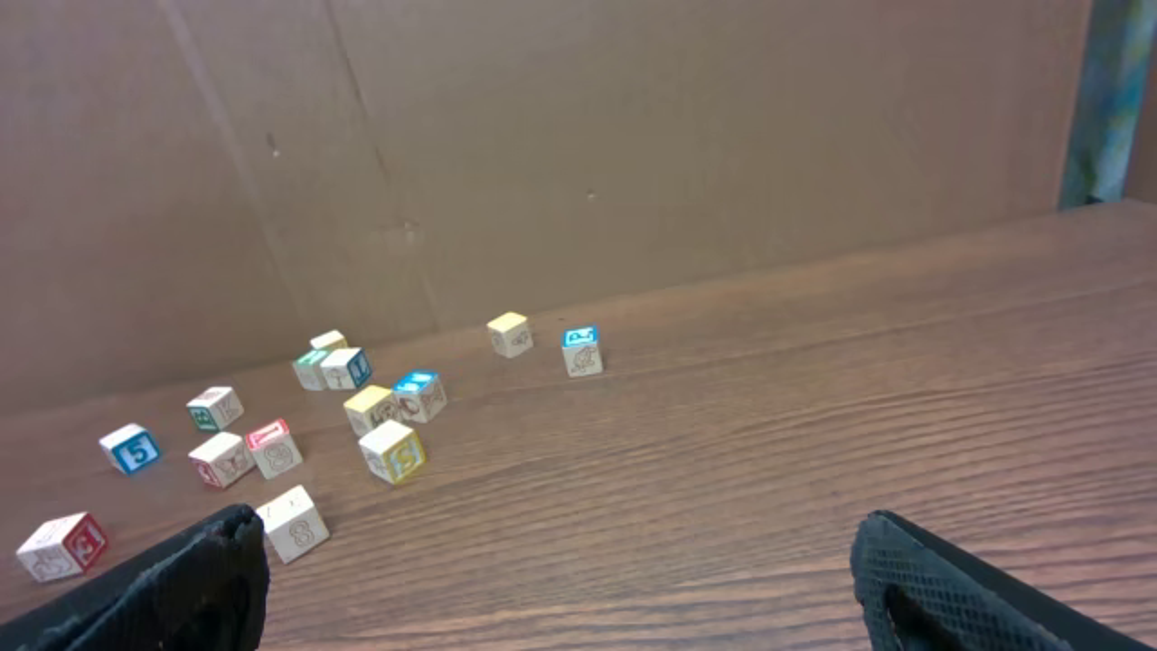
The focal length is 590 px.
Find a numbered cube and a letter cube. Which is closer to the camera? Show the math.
Numbered cube: at (295, 530), depth ~ 36.3 cm
Letter cube: at (275, 451), depth ~ 45.3 cm
Compare the depths: 36.3 < 45.3
Closer to the camera: numbered cube
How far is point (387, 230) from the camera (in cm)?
59.9
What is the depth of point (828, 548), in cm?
29.2
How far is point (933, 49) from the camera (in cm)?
52.1
